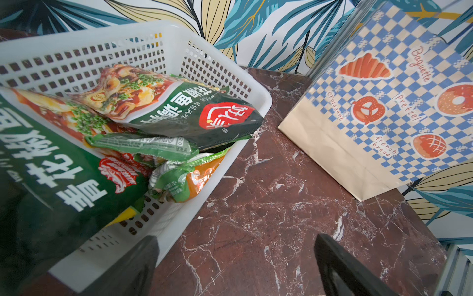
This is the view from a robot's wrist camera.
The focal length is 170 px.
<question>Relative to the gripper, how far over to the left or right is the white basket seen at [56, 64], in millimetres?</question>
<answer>left by 230 mm</answer>
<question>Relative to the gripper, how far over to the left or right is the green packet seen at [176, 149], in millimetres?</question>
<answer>left by 55 mm</answer>
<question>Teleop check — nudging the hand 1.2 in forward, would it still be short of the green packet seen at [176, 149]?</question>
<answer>yes</answer>
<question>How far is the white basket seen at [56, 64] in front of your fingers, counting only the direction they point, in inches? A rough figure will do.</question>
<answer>7 in</answer>
